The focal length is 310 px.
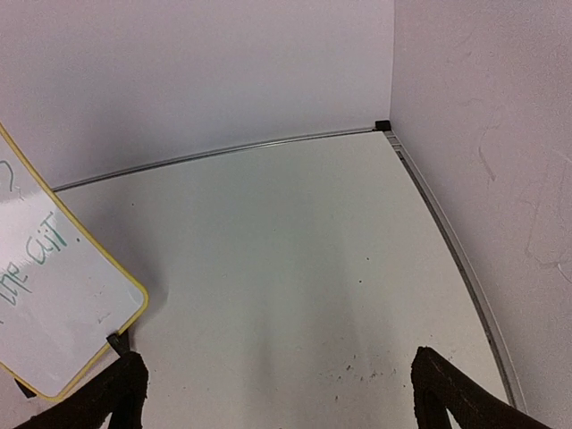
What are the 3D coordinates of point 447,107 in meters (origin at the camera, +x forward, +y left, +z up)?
(0.360, -0.229, 0.147)

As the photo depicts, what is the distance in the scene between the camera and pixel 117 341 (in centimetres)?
29.2

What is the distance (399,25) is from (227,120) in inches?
14.30

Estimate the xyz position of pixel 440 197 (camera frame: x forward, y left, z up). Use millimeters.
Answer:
(407, -234, 27)

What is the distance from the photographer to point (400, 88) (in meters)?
0.491

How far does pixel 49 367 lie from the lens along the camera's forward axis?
259mm

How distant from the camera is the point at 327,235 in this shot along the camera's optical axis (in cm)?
39.3

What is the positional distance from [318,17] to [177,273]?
455mm

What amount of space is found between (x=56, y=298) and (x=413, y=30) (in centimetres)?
60.1

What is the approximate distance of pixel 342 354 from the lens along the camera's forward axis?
0.935 ft

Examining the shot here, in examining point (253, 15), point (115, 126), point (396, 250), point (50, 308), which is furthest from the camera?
point (115, 126)

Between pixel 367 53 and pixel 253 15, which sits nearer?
pixel 253 15

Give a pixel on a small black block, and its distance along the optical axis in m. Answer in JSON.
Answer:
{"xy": [381, 125], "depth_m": 0.583}

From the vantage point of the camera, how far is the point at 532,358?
7.90 inches

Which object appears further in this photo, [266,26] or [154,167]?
[154,167]

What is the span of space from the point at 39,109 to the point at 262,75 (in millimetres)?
481

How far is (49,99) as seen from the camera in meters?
0.484

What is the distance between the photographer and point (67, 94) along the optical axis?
1.588 ft
